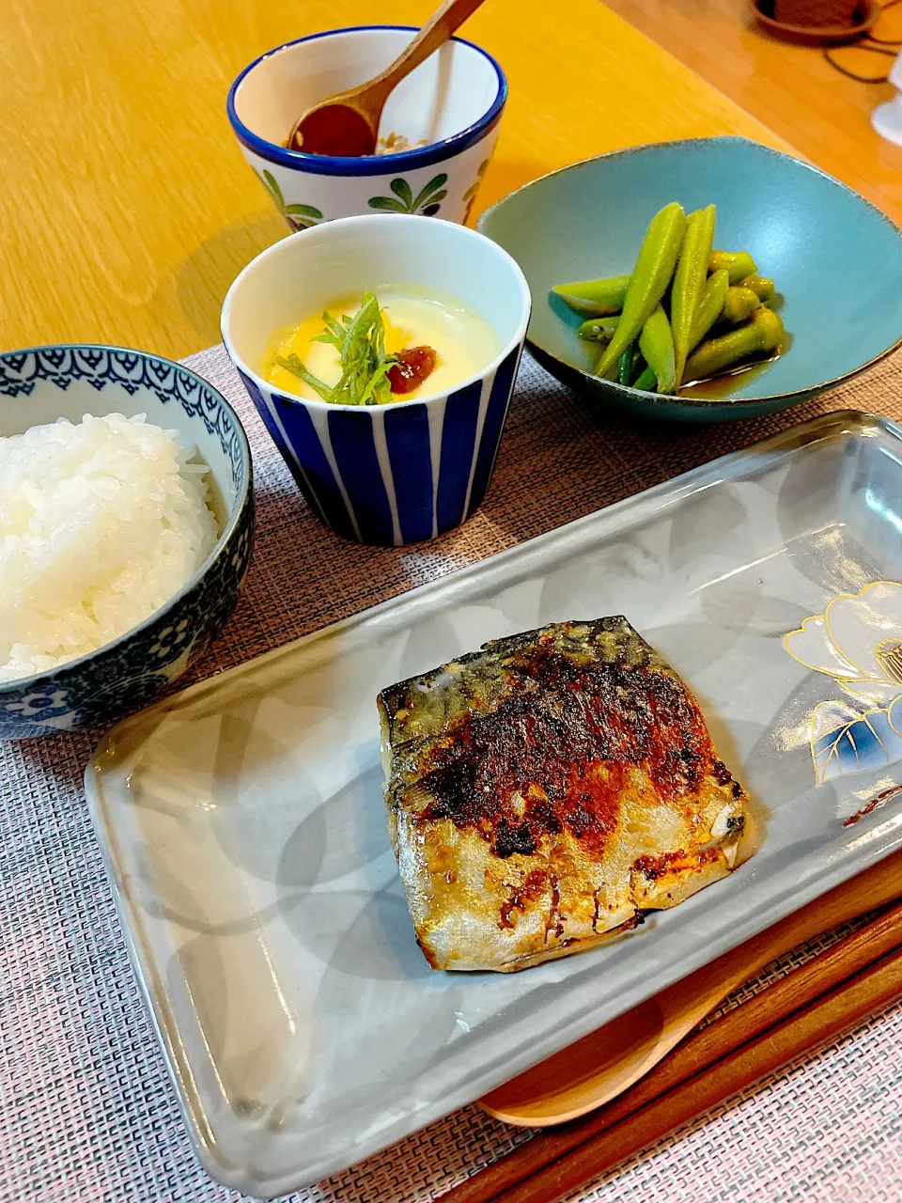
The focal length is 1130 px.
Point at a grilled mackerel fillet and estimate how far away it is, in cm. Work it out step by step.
Position in the image: (551, 794)
Opposite edges: (399, 870), (703, 718)
Span in pixels = √((703 − 399)² + (870 − 718)²) = 340 px
Actual span ≈ 8.8 cm
Distance from the camera = focal length × actual span / span in pixels = 1130 × 8.8 / 340 = 29.2 cm
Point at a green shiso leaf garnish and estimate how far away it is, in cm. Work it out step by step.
Position in the image: (353, 357)
Opposite edges: (334, 403), (376, 299)
Span in pixels = √((376 − 334)² + (403 − 299)²) = 112 px
Actual span ≈ 3.4 cm
Distance from the camera = focal length × actual span / span in pixels = 1130 × 3.4 / 112 = 34.3 cm
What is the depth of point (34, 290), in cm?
45.7
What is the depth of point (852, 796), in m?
0.31
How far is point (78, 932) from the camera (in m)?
0.30
